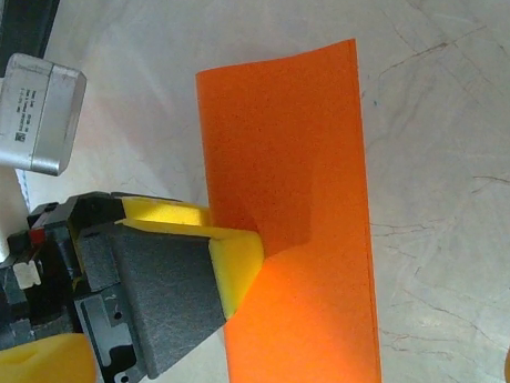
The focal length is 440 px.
| lateral and vertical end effector move to the thin orange paper sheet located at 281,120 | left 7 mm / up 13 mm |
| end effector advance needed to reach the thin orange paper sheet located at 281,120 | 126 mm |
